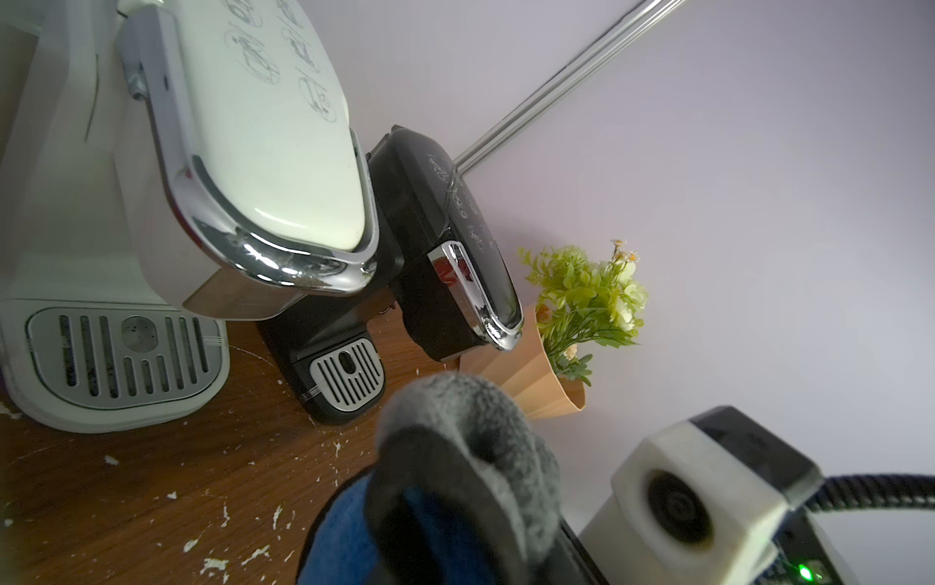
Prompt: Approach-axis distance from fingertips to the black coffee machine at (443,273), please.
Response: About 18.0 cm

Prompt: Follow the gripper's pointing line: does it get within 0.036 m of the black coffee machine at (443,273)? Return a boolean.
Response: True

